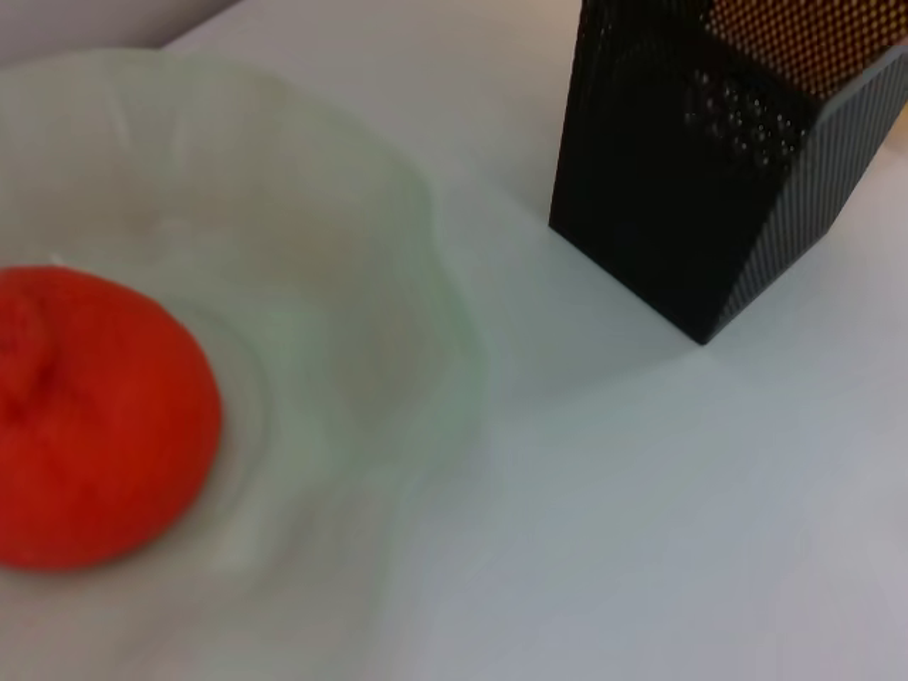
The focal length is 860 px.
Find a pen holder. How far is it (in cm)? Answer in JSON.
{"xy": [727, 121], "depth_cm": 21.7}
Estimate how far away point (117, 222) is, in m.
0.297
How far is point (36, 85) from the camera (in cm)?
27.4
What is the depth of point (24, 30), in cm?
32.6
